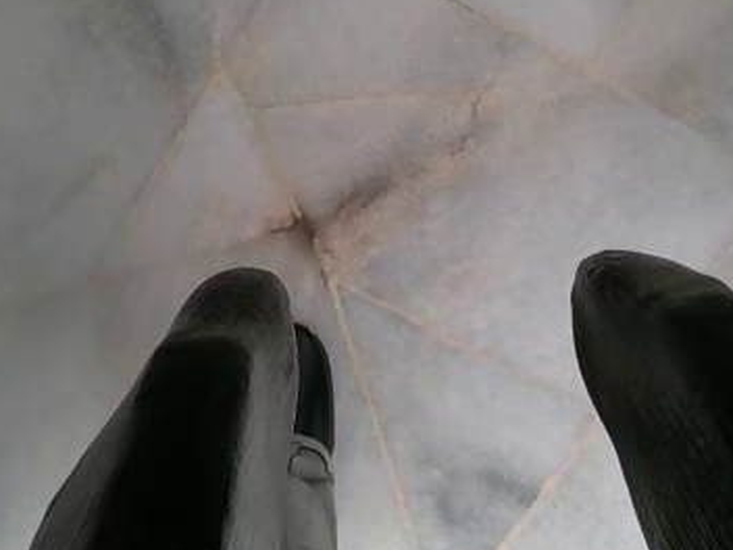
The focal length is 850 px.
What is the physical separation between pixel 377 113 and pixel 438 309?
15.9 cm

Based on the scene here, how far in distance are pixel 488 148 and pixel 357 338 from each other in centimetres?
17.9

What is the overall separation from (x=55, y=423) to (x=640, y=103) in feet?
1.70

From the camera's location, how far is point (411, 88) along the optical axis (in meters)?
0.66

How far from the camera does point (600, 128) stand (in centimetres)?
66.1

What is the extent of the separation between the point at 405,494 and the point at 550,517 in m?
0.11

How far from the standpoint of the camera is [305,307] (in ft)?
2.12

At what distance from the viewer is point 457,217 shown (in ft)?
2.14

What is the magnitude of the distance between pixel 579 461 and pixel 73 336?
395 millimetres

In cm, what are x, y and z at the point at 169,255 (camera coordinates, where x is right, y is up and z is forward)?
(-15.1, 1.6, 64.5)

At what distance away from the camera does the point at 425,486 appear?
64.3 cm

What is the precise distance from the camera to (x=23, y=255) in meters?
0.65

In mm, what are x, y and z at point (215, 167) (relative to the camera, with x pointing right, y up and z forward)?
(-117, 84, 648)

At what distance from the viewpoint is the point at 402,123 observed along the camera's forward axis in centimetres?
65.3

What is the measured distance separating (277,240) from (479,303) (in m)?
0.16

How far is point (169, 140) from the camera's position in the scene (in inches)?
25.53

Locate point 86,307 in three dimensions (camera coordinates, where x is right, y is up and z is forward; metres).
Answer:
(-0.214, -0.024, 0.645)

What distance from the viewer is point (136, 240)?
0.65m
